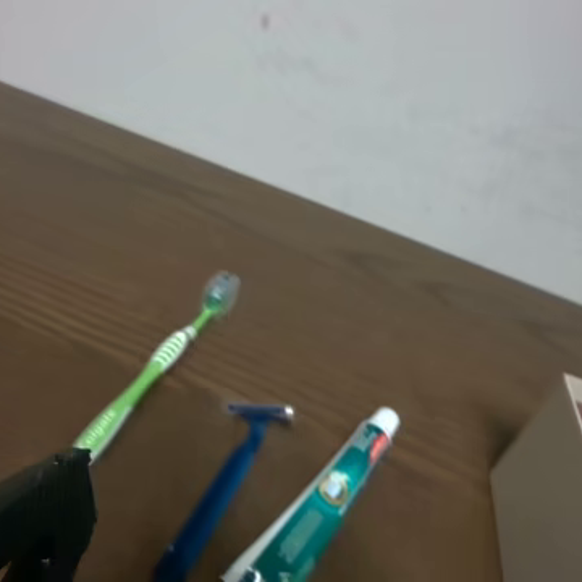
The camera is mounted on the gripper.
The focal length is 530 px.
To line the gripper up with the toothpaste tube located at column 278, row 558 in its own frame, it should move 2.5 cm left and 14.4 cm down.
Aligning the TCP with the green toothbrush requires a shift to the left.
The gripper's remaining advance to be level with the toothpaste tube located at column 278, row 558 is 9.2 cm.
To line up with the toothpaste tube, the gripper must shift left.
